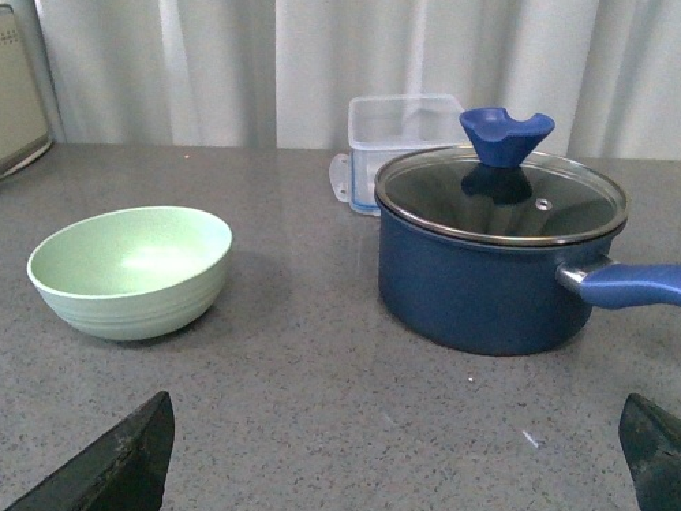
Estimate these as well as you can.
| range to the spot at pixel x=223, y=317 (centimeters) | 40 |
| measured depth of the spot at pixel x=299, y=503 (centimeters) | 26 |
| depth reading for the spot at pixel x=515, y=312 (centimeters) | 33 |
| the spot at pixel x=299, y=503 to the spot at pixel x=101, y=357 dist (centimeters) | 18 |
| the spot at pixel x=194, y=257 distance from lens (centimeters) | 42 |
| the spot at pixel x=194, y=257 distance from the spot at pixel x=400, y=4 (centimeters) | 44 |
